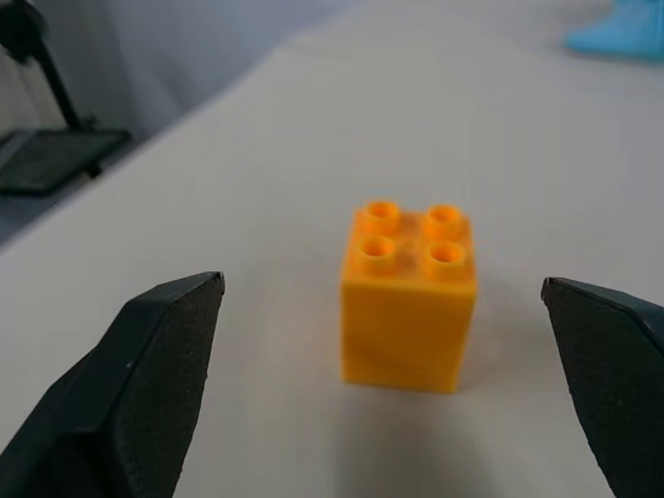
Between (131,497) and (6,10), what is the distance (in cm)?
104.1

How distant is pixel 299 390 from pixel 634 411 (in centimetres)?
7.9

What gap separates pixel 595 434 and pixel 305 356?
76 mm

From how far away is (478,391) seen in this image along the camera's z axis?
12.1cm

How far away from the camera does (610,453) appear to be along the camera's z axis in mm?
74

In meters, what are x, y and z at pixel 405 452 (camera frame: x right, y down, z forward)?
(0.017, 0.048, 0.110)

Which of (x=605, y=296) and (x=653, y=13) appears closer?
(x=605, y=296)

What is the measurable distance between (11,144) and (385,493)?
1006mm

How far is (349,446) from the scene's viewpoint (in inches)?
4.42

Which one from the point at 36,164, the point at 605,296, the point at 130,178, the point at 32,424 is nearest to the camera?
the point at 32,424

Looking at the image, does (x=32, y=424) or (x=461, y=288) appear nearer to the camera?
(x=32, y=424)

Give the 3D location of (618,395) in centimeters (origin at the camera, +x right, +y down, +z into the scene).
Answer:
(4.6, 2.4, 7.4)

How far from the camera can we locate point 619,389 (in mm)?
74

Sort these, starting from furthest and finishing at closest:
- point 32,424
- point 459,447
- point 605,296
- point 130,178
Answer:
1. point 130,178
2. point 459,447
3. point 605,296
4. point 32,424

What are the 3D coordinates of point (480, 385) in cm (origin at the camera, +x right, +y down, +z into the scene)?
(3.9, 3.6, 12.2)

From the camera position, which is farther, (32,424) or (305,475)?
(305,475)

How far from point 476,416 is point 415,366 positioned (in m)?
0.019

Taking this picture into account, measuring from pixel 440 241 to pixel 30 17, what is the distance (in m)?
1.016

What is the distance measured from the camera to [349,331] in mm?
116

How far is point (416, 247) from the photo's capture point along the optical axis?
116 mm

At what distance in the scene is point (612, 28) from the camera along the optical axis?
0.344 m

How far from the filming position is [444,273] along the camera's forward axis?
0.104 meters

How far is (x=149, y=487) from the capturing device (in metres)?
0.066
